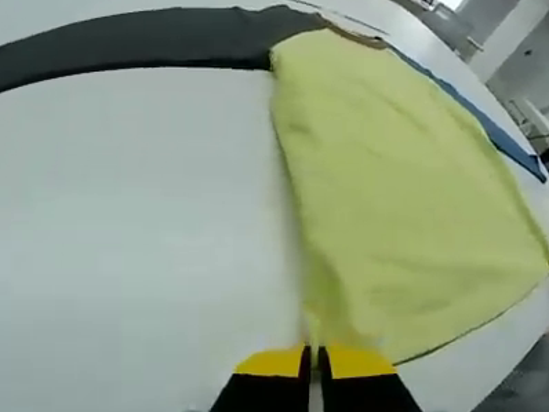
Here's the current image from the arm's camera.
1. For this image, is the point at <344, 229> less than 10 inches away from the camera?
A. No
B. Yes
B.
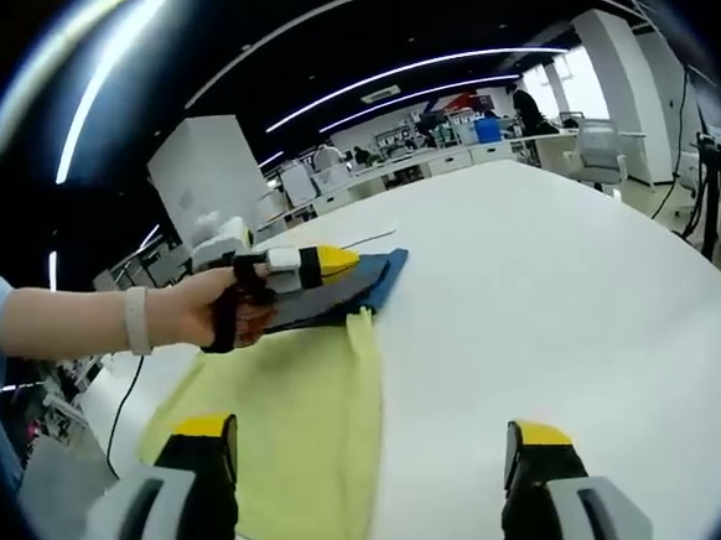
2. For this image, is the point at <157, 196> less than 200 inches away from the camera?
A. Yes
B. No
A.
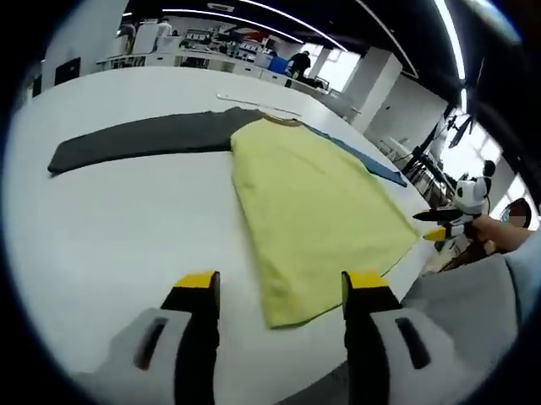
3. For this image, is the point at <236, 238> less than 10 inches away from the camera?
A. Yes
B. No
A.
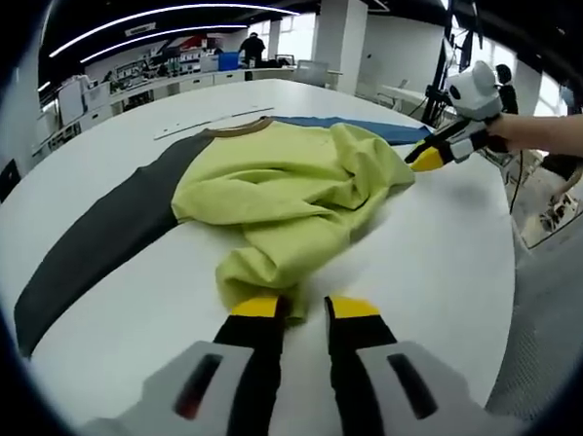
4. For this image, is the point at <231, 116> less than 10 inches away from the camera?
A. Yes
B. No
B.
